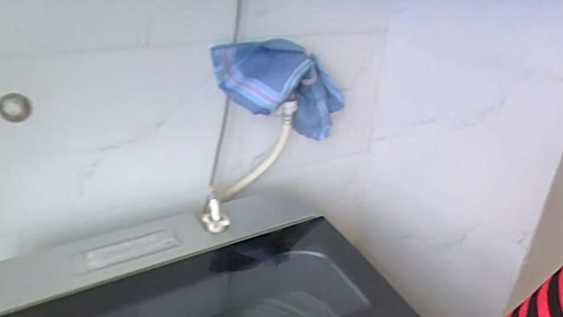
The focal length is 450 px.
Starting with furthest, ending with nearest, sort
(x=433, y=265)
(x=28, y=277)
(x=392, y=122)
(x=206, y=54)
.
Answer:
(x=433, y=265), (x=392, y=122), (x=206, y=54), (x=28, y=277)

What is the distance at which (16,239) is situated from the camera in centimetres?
78.4

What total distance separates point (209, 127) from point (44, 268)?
0.379m

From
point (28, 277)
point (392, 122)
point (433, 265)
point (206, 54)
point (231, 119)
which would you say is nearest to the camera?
point (28, 277)

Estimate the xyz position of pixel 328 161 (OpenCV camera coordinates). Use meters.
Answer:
(0.111, 0.006, 1.058)

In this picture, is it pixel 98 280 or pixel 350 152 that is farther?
pixel 350 152

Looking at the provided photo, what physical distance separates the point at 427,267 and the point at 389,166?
0.297 m

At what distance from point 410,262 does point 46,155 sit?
873 mm

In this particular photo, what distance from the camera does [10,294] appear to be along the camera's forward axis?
0.615 meters

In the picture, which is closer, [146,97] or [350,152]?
[146,97]

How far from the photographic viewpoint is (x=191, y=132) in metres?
0.884

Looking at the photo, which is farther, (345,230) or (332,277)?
(345,230)

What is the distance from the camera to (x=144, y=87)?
79.8 centimetres

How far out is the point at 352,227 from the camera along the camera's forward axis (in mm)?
1181

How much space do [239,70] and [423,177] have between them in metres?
0.530

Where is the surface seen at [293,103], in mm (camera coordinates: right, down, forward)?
(23, -104, 838)

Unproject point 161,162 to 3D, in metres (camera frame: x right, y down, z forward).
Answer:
(-0.245, 0.009, 0.911)

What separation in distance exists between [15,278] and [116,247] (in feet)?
0.474

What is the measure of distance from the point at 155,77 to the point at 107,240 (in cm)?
28.8

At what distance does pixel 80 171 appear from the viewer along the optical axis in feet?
2.649

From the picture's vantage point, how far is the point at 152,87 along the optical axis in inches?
31.28

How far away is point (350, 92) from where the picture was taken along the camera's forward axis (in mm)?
895

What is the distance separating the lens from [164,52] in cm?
73.1
